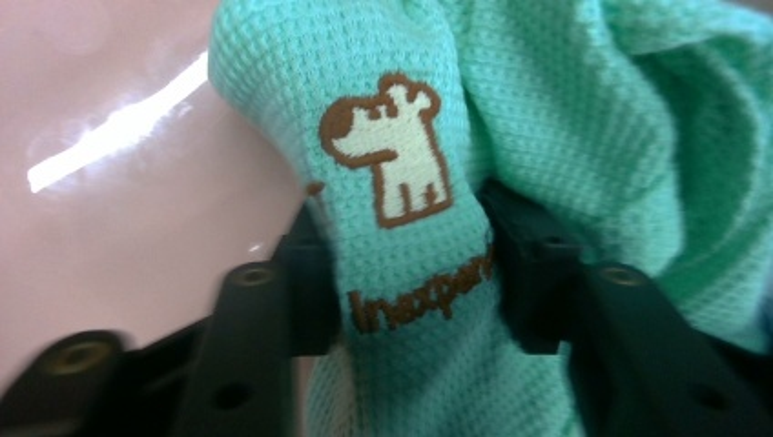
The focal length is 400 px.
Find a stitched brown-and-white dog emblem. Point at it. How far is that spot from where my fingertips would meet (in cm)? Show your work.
Where the fingertips would meet: at (422, 225), depth ≈ 11.2 cm
Stitched brown-and-white dog emblem: at (392, 150), depth ≈ 7.5 cm
Forward = object depth - fingertip depth = 7.5 - 11.2 = -3.7 cm
Right of the fingertips ≈ -0.9 cm
Down from the fingertips ≈ -1.5 cm
Straight-line distance = √(forward² + right² + down²) = √((-3.7)² + (-0.9)² + (-1.5)²) = 4.1 cm
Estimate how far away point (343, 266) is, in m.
0.07
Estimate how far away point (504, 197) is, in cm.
9.1
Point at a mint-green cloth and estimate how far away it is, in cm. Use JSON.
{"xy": [586, 137], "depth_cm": 8.2}
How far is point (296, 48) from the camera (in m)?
0.07
